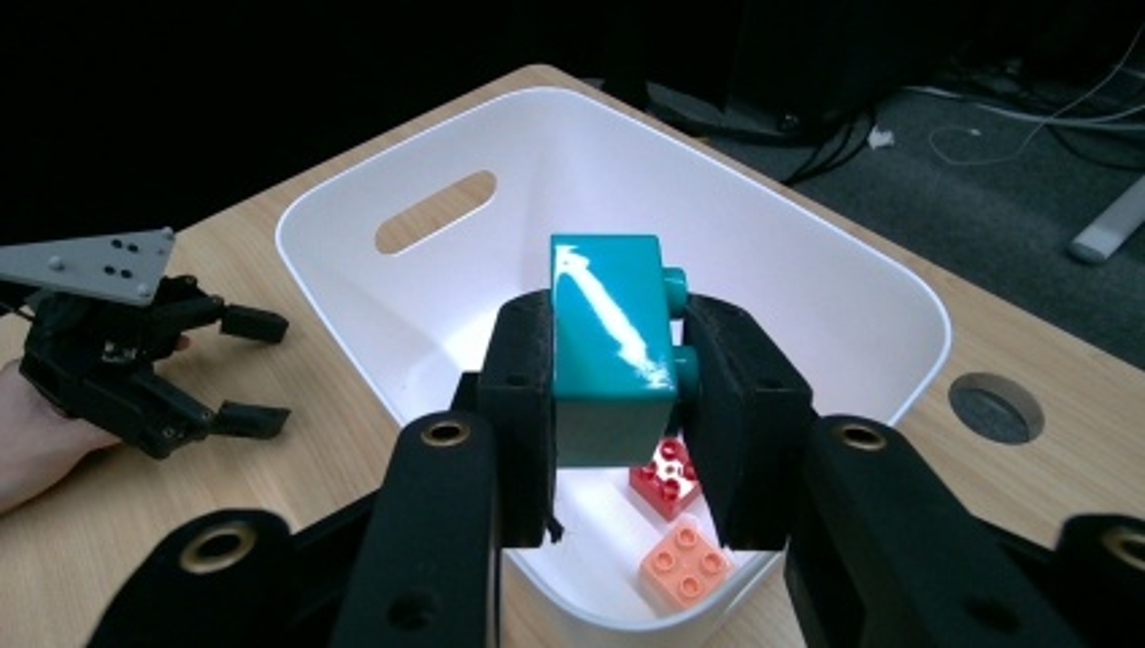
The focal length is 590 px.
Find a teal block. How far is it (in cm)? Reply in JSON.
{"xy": [608, 346], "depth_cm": 9.9}
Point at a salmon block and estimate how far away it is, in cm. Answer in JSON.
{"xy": [687, 565], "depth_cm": 28.1}
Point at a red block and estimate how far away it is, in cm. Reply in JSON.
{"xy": [662, 479], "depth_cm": 30.8}
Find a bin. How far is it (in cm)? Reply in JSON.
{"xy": [338, 265], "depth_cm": 31.7}
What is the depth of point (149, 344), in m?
0.35
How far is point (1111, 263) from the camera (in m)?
1.27
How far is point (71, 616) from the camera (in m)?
0.31
